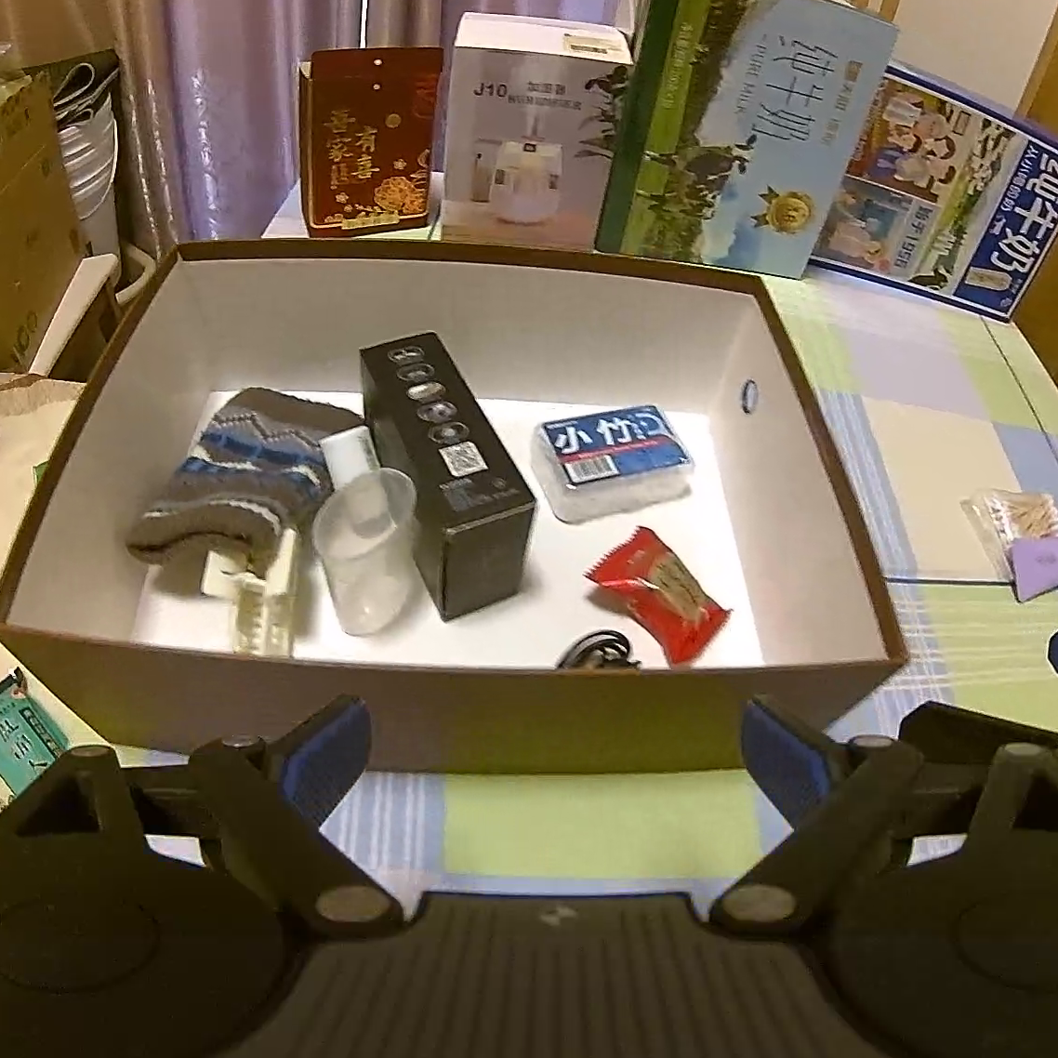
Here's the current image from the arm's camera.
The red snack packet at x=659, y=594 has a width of 1.5 inches.
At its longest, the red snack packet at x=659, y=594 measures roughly 2.8 inches.
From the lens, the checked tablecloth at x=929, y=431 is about 19.8 inches away.
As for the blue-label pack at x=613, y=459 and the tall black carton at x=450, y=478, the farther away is the blue-label pack.
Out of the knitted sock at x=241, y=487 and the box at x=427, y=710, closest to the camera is the box.
